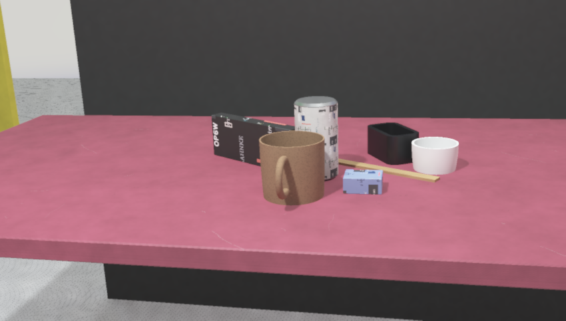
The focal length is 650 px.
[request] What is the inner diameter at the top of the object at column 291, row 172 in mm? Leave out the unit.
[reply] 89
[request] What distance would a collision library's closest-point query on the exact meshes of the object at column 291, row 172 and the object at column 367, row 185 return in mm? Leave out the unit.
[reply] 26
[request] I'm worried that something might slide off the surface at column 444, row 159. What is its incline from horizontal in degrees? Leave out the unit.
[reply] 86
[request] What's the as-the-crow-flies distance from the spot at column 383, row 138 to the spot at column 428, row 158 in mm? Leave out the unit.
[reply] 96
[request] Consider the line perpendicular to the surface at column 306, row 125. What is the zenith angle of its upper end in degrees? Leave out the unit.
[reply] 90
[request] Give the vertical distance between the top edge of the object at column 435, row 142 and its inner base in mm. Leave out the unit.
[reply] 40
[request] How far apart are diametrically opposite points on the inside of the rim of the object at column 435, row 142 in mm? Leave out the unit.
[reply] 67
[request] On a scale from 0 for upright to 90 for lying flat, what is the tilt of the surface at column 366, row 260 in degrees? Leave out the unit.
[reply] 1
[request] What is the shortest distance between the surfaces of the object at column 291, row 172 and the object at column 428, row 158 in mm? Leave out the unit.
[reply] 167
